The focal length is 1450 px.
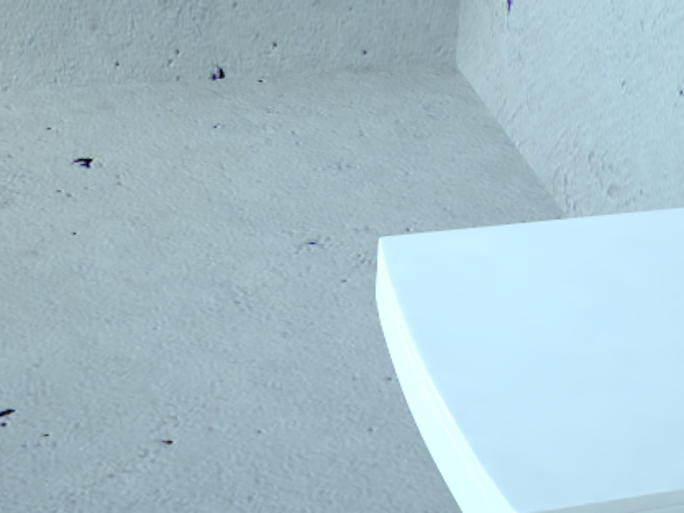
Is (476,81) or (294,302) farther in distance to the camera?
(476,81)

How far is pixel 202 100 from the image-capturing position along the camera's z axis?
2.09m

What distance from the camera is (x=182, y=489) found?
4.53 ft

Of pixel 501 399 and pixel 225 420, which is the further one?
pixel 225 420

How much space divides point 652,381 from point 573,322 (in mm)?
72

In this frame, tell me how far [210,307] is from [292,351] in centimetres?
12

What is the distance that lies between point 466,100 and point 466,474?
1.36 metres

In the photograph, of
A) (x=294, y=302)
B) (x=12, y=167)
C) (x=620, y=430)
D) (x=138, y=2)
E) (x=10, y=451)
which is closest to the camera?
(x=620, y=430)

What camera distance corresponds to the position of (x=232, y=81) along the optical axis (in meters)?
2.15

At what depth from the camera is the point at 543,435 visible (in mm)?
814

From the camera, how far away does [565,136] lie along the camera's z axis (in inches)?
71.3

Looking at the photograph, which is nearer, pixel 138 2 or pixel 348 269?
pixel 348 269

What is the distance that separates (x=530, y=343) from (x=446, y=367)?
0.19ft

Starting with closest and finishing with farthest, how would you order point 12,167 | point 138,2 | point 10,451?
point 10,451 < point 12,167 < point 138,2

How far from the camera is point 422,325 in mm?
904

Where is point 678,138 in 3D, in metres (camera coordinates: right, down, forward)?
(0.35, -0.12, 1.50)

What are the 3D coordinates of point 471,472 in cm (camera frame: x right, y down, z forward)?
(7, 12, 81)

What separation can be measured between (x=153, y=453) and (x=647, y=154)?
2.01ft

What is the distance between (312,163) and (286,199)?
104 mm

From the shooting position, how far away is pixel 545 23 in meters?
1.84

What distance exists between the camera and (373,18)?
2.16 meters

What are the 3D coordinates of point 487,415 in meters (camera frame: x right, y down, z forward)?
(0.08, 0.09, 0.83)

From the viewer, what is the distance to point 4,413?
1.47 metres
